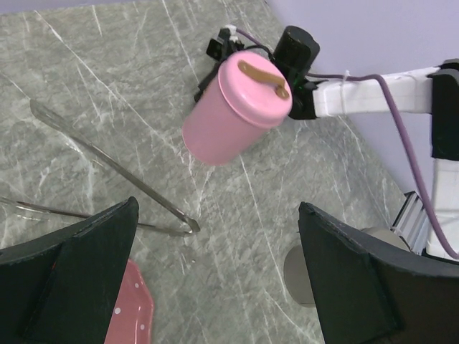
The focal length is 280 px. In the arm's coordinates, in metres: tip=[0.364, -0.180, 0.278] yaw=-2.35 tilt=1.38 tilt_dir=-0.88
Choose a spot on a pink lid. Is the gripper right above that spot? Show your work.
Pink lid: pixel (254, 99)
Where the gripper would land: (126, 270)
Error right in the image ≈ 0.088 m
Error up in the image ≈ 0.185 m
Image right, in the arm's axes = (cos(yaw), sin(yaw)) = (cos(-2.35), sin(-2.35)) = (-0.703, -0.711)
Image up, in the arm's axes = (-sin(yaw), cos(yaw)) = (0.711, -0.703)
Move = error right × image right + error up × image up = 0.088 × (-0.703, -0.711) + 0.185 × (0.711, -0.703) = (0.070, -0.193) m
Goal = tip + move = (0.364, -0.180) + (0.070, -0.193) = (0.434, -0.373) m
Distance to move = √(0.070² + (-0.193)²) = 0.205 m
Lined up (within 0.02 m)? 0.205 ≥ 0.02, so no
